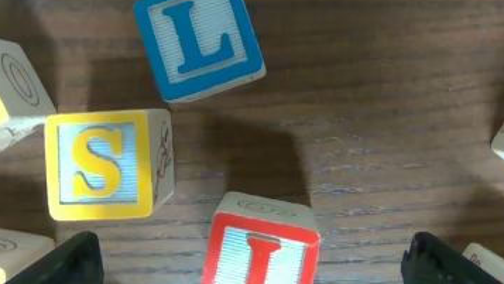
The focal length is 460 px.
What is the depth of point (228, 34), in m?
0.13
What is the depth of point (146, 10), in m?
0.13
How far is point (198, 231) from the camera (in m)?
0.16
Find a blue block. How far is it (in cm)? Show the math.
Pixel: (199, 40)
Edges: (147, 55), (249, 21)
Apparent size = sqrt((249 - 147)^2 + (55 - 21)^2) = 108 px
True size ≈ 3.0 cm
Depth = focal length * true size / apparent size = 460 * 3.0 / 108 = 12.8 cm
